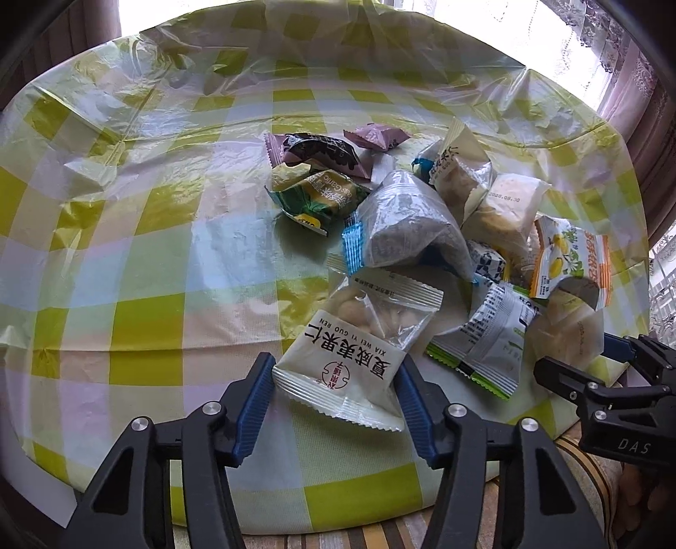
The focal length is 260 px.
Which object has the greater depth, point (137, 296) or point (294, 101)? point (294, 101)
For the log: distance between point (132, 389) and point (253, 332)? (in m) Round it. approx. 0.08m
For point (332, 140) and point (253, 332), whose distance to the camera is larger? point (332, 140)
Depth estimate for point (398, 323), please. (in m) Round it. approx. 0.12m
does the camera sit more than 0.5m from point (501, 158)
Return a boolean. false
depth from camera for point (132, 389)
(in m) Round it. approx. 0.11m
